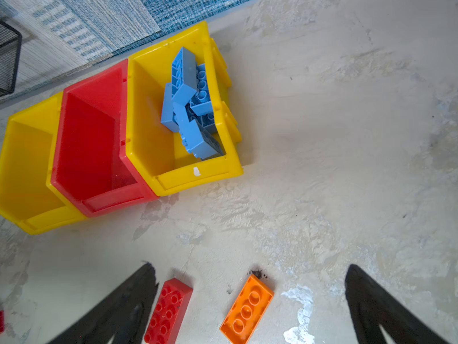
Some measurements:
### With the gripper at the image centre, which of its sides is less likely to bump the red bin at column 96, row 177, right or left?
right

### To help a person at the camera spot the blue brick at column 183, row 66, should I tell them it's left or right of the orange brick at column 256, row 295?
left

